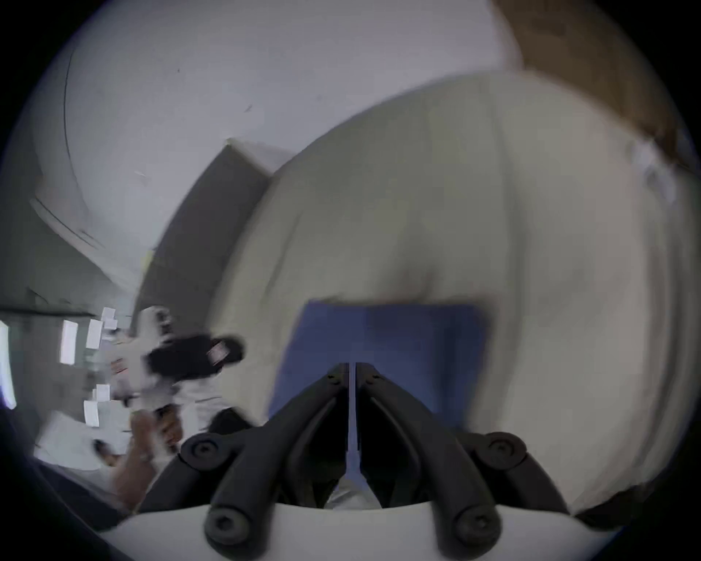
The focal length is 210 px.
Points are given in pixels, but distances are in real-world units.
Kindly provide the distance between point [486, 270] and point [503, 238]. No need to be exact.
47 millimetres
distance from camera to point [425, 240]? No need to be exact.
262 millimetres
What's the camera depth reading for point [435, 243]? No need to be exact.
252 millimetres
Would you say point [333, 376] is behind point [280, 401], depth-wise, from the camera's view? Write 1 for yes and 0 for no.
0
Camera-wise, point [348, 234] or point [503, 238], which is closer?
point [503, 238]
From where this photo was taken, how far away is point [486, 270]? No need to be exact.
196 millimetres
